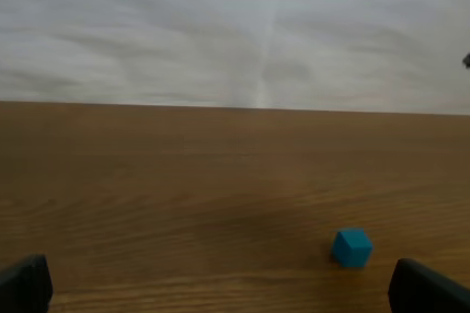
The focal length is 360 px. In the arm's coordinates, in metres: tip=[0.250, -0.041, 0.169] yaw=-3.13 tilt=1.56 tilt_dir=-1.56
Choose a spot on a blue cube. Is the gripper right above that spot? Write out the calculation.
Blue cube: at (353, 247)
Where the gripper would land: below the picture
Gap right in the picture ≈ 0.140 m
Gap up in the picture ≈ 0.197 m
Picture right, in the arm's axes = (cos(yaw), sin(yaw)) = (cos(-3.13), sin(-3.13)) = (-1.000, -0.012)
Picture up, in the arm's axes = (-sin(yaw), cos(yaw)) = (0.012, -1.000)
Move = gap right · picture right + gap up · picture up = 0.140 · (-1.000, -0.012) + 0.197 · (0.012, -1.000) = (-0.138, -0.199) m
Target = tip + move = (0.250, -0.041) + (-0.138, -0.199) = (0.112, -0.240) m
Length of the move = √((-0.138)² + (-0.199)²) = 0.242 m
Lined up (within 0.02 m)? 0.242 ≥ 0.02, so no
